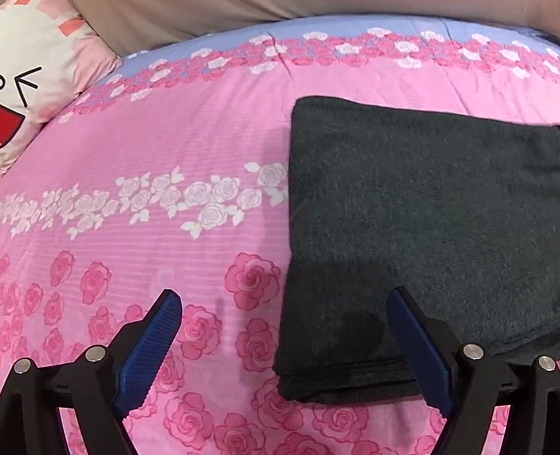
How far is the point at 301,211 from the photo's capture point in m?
0.203

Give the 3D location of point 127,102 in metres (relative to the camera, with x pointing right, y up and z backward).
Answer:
(-0.244, 0.195, -0.387)

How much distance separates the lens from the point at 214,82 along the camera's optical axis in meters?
0.358

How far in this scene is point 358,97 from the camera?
0.288m

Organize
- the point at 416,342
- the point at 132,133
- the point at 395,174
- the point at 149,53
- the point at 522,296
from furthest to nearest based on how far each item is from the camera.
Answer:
the point at 149,53 → the point at 132,133 → the point at 395,174 → the point at 522,296 → the point at 416,342

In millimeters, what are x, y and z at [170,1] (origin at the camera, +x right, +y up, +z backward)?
(-214, 428, -403)

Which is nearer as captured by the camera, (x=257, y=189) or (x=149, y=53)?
(x=257, y=189)

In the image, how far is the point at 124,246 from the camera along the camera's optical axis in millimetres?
230

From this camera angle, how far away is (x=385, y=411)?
0.447 feet

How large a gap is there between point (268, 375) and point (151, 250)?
0.446 feet

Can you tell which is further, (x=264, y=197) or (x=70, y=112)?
(x=70, y=112)

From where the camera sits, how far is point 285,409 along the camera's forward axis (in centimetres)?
14.7

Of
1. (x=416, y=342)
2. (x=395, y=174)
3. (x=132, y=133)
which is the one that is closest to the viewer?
(x=416, y=342)

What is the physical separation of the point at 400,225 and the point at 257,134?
165mm

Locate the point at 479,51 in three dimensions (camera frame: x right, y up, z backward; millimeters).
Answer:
(320, 279, -321)

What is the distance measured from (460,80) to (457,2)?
23.6 centimetres

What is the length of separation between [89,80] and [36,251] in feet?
1.427

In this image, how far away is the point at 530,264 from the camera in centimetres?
14.1

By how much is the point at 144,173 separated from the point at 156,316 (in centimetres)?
22.5

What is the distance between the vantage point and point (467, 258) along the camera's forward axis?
160 millimetres

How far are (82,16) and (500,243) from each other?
31.41 inches

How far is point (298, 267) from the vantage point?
7.11 inches

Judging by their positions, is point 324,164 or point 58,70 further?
point 58,70
